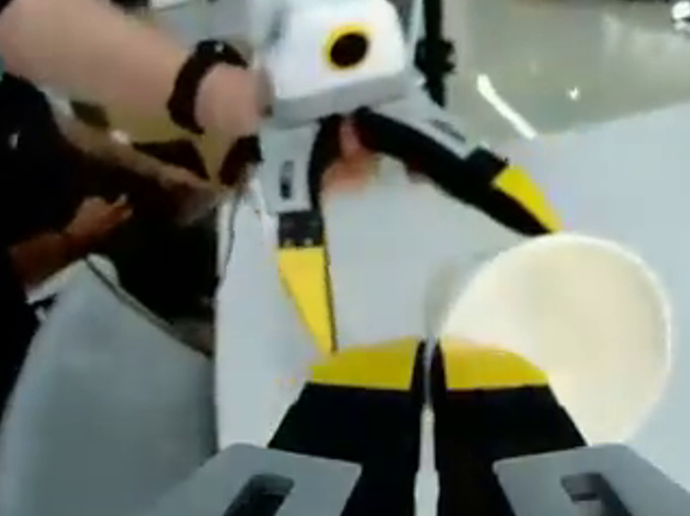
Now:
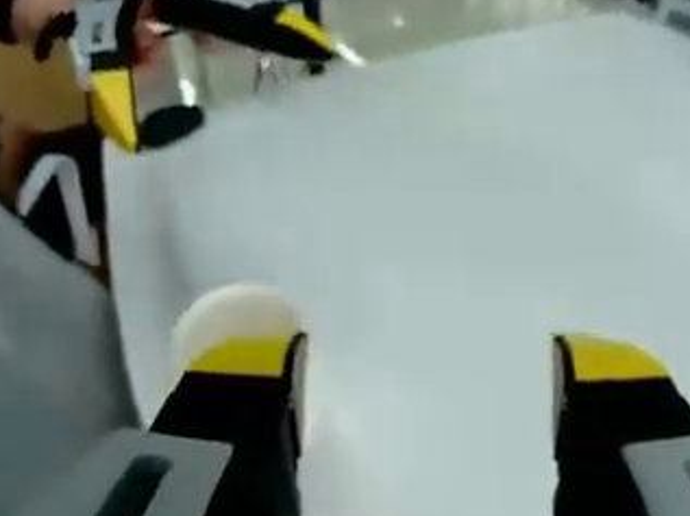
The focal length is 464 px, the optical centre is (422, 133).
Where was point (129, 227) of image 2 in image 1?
[236, 305]
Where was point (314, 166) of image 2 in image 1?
[419, 267]
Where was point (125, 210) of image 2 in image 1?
[234, 286]
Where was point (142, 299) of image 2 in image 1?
[239, 377]
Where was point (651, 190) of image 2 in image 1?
out of view
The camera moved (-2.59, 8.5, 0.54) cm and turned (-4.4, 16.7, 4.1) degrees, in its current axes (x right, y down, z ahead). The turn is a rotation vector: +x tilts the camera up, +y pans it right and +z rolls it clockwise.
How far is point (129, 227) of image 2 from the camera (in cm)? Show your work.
In image 1: (236, 305)
Lens distortion: too large to triangulate
Depth by eye: about 40.6 cm
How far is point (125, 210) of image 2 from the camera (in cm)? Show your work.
In image 1: (234, 286)
Lens distortion: too large to triangulate
Depth by eye: about 42.8 cm
